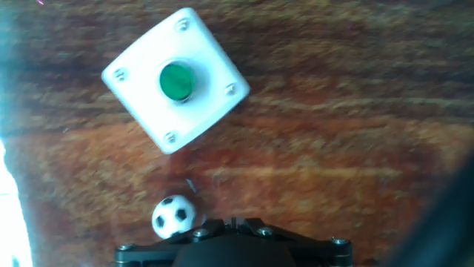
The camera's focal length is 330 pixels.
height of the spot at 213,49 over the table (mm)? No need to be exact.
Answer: 73 mm
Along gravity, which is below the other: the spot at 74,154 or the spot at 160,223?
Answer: The spot at 74,154
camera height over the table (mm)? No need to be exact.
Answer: 303 mm
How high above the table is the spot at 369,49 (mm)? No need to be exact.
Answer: 0 mm
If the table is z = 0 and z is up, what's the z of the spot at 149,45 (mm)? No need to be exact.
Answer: 74 mm
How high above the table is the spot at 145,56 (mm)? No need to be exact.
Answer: 74 mm
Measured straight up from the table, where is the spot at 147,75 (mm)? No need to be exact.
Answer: 75 mm
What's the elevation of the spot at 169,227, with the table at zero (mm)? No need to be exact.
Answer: 38 mm
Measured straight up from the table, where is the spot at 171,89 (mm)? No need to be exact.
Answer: 86 mm
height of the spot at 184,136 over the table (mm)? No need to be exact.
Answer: 73 mm
